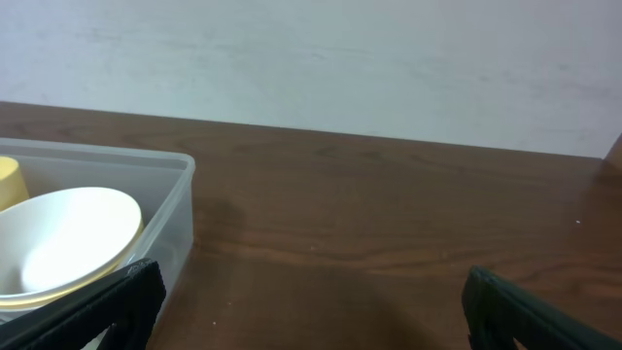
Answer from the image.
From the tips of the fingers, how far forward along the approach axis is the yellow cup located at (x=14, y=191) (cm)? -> 16.7 centimetres
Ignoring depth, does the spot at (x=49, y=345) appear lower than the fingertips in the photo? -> yes
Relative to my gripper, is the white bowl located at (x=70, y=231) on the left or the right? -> left
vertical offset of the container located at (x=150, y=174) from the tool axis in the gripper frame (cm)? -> down 5.4 centimetres
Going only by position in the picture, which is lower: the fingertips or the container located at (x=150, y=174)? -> the fingertips
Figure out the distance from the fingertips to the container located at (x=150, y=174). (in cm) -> 25.7 centimetres
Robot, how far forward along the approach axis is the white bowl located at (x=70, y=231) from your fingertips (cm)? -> 15.0 centimetres
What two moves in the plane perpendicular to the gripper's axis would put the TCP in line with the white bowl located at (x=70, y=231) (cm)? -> left 20.5 centimetres / down 8.6 centimetres
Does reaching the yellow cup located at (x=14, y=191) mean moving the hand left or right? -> left
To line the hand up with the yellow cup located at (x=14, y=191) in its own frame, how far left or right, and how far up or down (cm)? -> left 25.6 centimetres / down 5.5 centimetres
